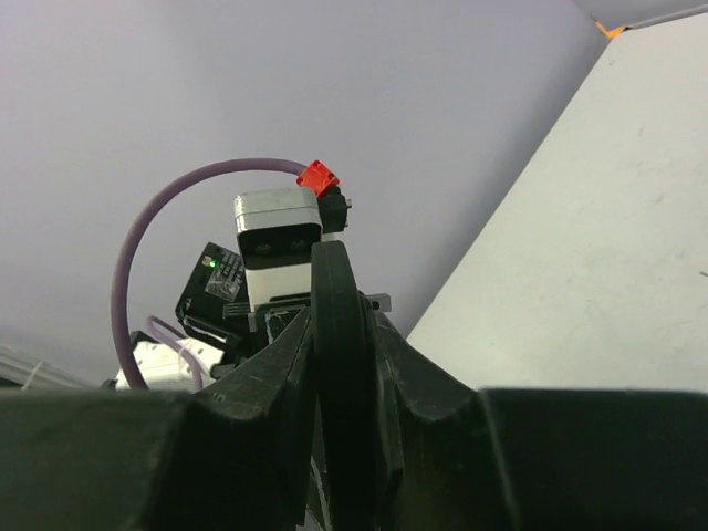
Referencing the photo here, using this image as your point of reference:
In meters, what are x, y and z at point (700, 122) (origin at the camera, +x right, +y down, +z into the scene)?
(0.418, -0.170, 0.516)

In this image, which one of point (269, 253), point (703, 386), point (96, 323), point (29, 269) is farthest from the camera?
point (96, 323)

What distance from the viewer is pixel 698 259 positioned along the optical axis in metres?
0.439

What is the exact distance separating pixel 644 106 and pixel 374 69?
403 mm

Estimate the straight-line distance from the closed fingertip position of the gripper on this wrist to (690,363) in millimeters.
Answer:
412

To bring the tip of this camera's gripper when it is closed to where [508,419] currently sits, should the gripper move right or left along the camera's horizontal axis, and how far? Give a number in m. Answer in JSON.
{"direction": "right", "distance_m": 0.016}

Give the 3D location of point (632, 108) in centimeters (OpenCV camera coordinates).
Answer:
(40.6, -22.5, 62.3)

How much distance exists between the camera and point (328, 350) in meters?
0.107

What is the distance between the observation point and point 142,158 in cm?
67.5

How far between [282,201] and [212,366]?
22.7 centimetres

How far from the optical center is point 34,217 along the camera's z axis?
0.665m

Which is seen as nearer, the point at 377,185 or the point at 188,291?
the point at 188,291

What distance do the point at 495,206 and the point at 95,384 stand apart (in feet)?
2.621

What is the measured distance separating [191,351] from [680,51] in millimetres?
742

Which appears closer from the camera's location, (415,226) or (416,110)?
(416,110)

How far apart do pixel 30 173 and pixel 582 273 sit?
79.9 cm

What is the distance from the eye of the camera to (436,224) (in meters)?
0.822

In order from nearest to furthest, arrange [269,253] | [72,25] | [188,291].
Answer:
[269,253], [188,291], [72,25]

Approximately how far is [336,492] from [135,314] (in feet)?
2.413

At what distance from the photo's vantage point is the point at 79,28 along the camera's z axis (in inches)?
24.00

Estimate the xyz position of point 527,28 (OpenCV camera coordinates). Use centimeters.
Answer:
(30.7, -41.3, 75.5)

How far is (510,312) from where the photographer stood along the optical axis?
635 millimetres

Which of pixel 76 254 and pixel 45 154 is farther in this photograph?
pixel 76 254

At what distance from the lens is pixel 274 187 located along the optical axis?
2.402 ft

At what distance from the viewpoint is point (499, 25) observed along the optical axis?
744mm

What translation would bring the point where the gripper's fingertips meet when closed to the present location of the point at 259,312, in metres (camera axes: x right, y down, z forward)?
(-0.048, 0.008, 0.090)

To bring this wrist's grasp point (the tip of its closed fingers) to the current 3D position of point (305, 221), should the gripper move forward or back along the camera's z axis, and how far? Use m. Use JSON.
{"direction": "forward", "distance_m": 0.079}
